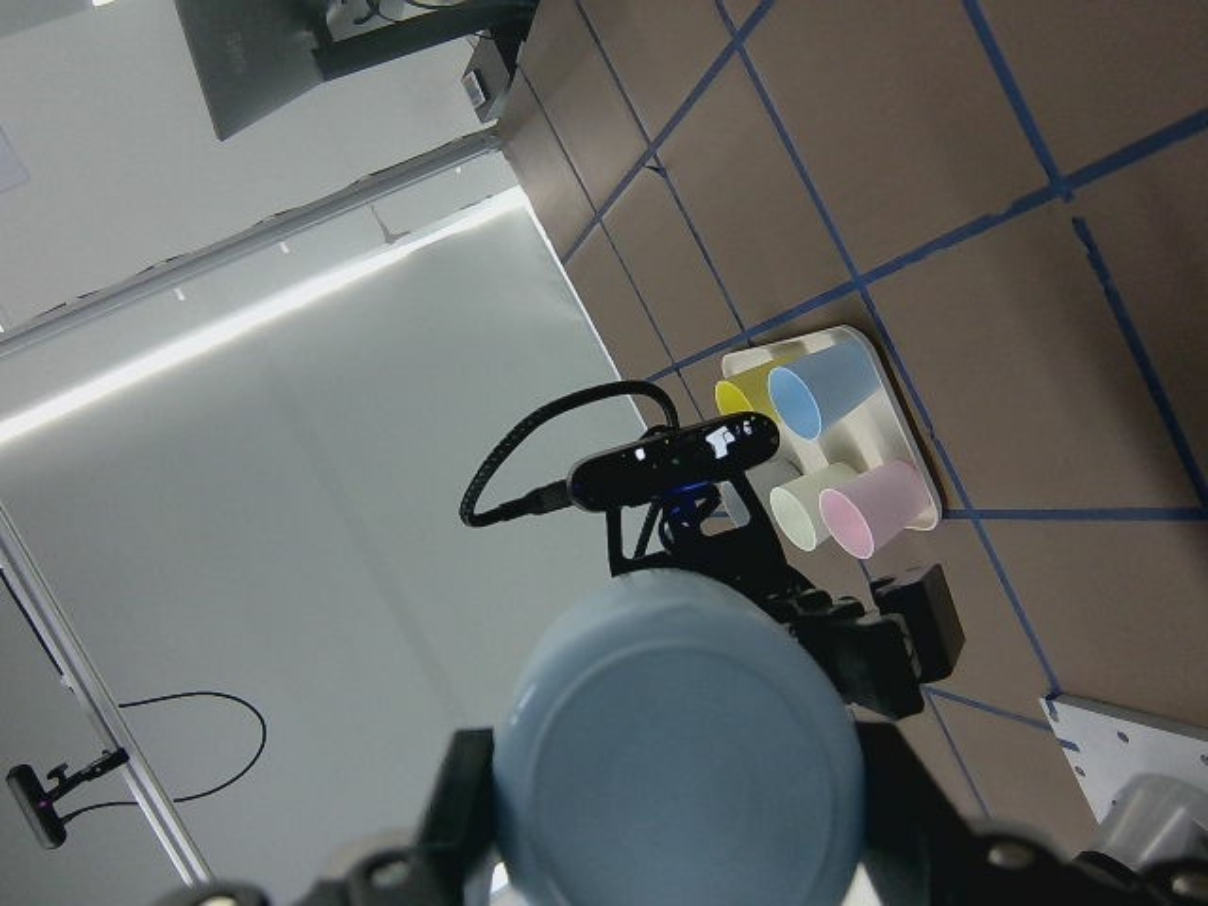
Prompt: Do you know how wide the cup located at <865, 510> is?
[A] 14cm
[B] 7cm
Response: B

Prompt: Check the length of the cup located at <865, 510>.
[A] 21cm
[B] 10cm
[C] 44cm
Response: B

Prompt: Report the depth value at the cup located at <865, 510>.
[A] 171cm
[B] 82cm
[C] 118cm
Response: B

